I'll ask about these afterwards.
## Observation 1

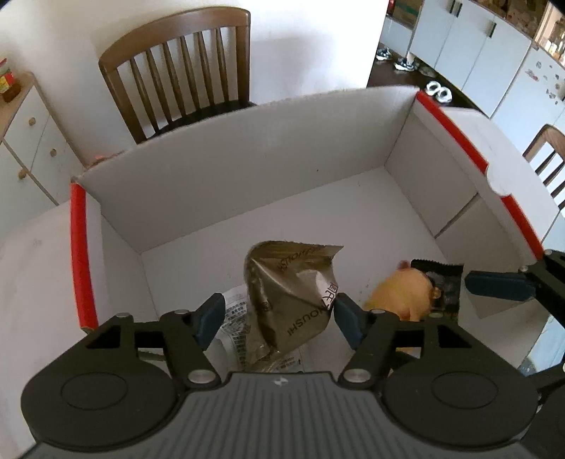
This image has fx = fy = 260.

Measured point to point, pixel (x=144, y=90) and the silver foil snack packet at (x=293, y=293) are 0.782 metres apart.
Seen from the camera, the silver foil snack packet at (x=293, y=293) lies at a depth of 0.122 metres.
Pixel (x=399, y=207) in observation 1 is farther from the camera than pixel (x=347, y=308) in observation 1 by 0.136 metres.
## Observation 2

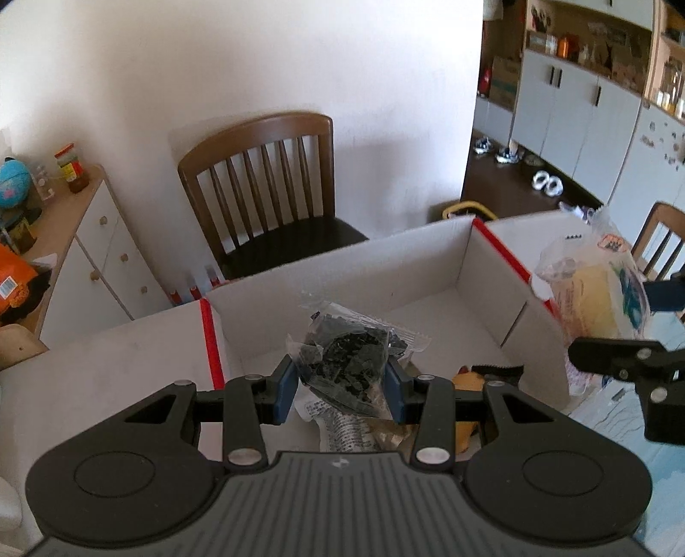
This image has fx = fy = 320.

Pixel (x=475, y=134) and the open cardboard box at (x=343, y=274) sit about 2.795 metres from each other.
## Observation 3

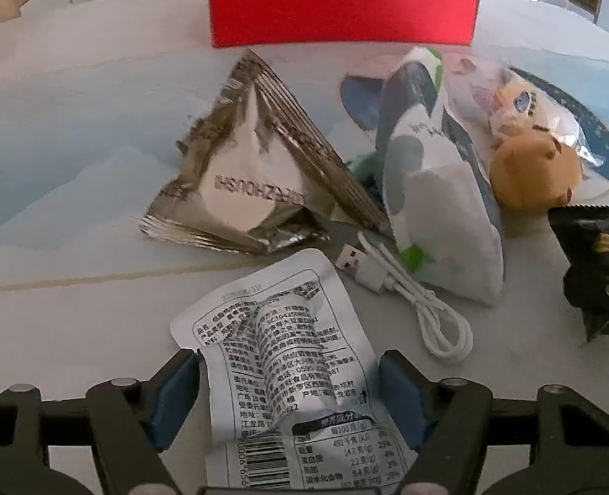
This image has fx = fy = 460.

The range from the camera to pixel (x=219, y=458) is 0.129 metres.
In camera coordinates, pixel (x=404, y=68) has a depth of 0.193 metres.
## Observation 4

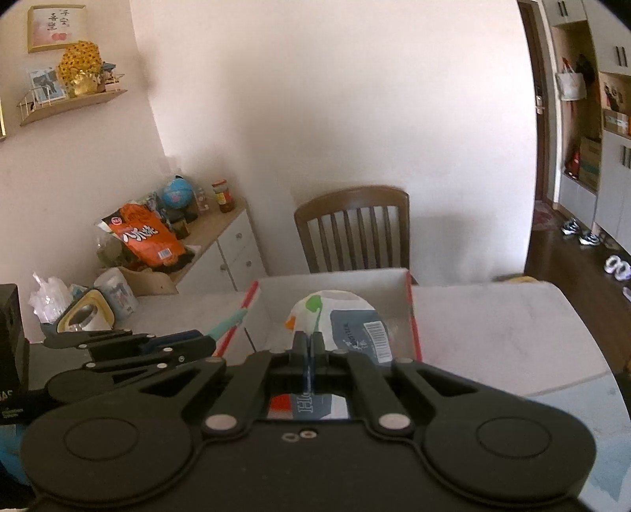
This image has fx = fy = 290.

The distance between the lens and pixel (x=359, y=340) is 0.133 metres.
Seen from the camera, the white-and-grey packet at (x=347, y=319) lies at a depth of 0.143 metres.
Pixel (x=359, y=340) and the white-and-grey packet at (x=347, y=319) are 0.014 metres apart.
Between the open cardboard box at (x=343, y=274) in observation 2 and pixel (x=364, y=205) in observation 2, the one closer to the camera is the open cardboard box at (x=343, y=274) in observation 2.
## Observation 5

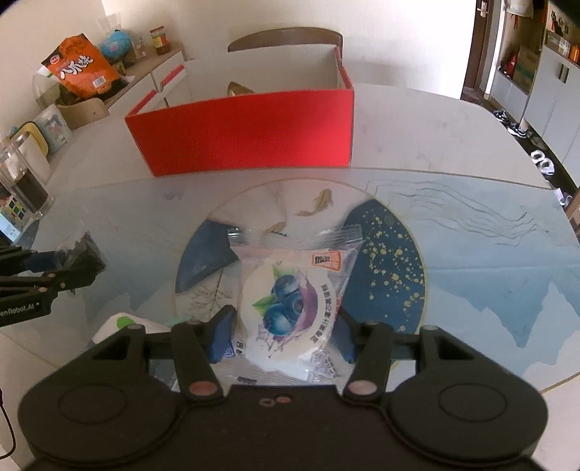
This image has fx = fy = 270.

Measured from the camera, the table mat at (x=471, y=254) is 0.237 metres away.
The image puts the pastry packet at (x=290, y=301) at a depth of 0.126 metres.
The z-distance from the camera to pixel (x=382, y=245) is 0.254 metres.
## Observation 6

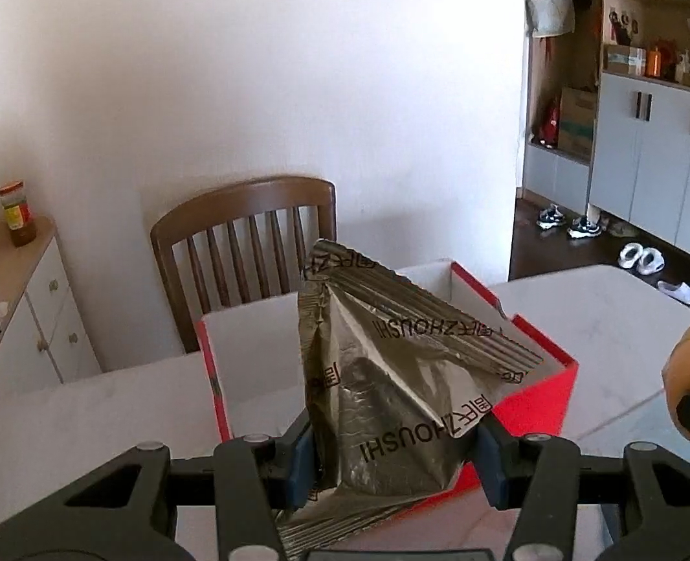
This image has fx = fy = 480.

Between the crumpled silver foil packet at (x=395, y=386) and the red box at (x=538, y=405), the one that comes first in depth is the crumpled silver foil packet.
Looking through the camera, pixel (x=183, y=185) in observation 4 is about 1.154 metres away.
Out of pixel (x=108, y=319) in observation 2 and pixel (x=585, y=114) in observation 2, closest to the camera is pixel (x=108, y=319) in observation 2.
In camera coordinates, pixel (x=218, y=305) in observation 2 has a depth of 0.260 metres.
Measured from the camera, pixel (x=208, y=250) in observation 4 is 0.950 metres away.
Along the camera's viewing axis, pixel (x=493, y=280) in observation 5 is 0.216 metres out.
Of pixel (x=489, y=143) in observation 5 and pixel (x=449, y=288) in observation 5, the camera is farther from pixel (x=489, y=143) in observation 5.
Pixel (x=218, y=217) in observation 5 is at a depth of 0.295 metres.
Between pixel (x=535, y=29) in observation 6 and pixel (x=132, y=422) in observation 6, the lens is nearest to pixel (x=132, y=422) in observation 6.
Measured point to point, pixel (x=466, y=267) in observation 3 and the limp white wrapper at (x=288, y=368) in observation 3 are 0.087 metres apart.
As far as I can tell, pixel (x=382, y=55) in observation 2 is 0.775 metres from the camera.
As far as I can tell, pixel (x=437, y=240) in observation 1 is 0.233 metres from the camera.
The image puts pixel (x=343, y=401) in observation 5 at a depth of 0.053 metres.
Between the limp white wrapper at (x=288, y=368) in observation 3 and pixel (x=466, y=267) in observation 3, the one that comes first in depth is the limp white wrapper at (x=288, y=368) in observation 3.
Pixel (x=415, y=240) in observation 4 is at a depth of 1.208 metres.
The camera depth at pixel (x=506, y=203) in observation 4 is 1.020 metres.
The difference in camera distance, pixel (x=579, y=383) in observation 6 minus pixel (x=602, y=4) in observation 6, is -1.557 metres.
